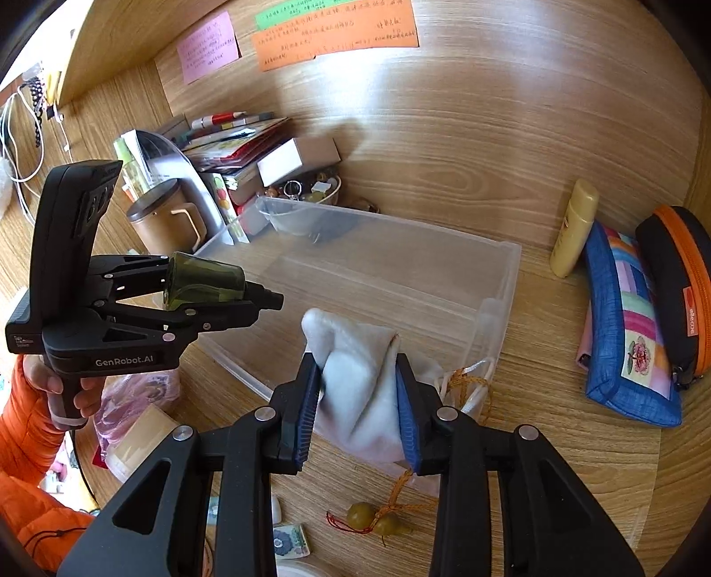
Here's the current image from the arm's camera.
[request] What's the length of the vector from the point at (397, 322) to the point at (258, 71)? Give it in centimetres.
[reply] 35.7 centimetres
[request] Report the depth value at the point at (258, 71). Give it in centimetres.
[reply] 25.7 centimetres
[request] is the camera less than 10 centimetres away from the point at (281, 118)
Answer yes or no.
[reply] no
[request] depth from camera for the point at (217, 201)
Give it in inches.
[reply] 12.3 inches
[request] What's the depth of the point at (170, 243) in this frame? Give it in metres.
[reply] 0.305 metres
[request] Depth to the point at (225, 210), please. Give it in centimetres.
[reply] 31.9 centimetres
